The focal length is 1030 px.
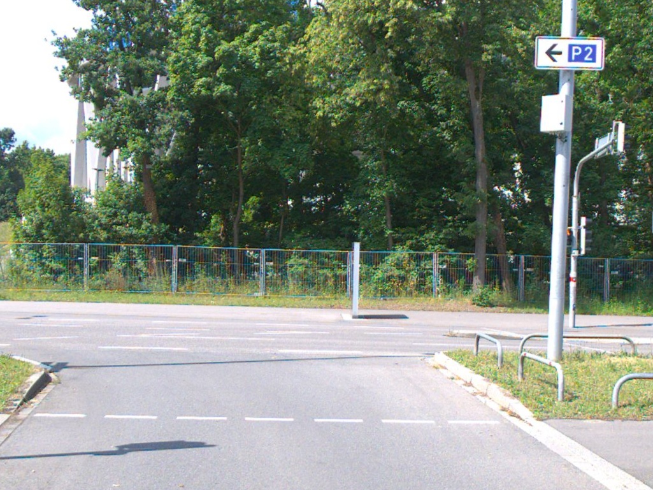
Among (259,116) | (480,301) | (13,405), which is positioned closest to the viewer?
(13,405)

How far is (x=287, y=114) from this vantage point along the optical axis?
4208 centimetres

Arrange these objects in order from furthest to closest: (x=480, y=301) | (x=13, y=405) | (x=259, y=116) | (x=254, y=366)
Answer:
1. (x=259, y=116)
2. (x=480, y=301)
3. (x=254, y=366)
4. (x=13, y=405)

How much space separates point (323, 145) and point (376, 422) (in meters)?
35.5

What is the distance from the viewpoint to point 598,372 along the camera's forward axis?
44.6 feet

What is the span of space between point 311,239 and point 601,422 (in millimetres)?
35154

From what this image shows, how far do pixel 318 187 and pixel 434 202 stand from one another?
12.5 m

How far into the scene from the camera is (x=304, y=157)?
138ft

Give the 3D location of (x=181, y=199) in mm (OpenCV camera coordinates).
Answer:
(-6387, -1887, 45485)

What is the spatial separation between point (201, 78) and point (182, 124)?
195cm

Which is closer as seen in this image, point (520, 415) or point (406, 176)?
point (520, 415)

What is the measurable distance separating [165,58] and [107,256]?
8.24m

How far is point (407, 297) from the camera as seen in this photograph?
41.3 m

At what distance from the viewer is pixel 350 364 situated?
15.5 m

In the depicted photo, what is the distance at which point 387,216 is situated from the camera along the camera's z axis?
143 feet

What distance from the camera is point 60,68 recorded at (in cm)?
4353

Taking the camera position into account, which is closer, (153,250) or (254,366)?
(254,366)

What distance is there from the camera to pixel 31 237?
1669 inches

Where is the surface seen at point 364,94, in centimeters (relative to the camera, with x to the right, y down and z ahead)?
(140, -531, 3834)

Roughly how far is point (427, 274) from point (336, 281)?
386 centimetres

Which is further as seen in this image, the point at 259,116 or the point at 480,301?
the point at 259,116

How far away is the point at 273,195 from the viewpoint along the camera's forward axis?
151ft

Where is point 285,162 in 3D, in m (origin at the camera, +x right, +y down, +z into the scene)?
(-1.71, -3.23, 42.42)
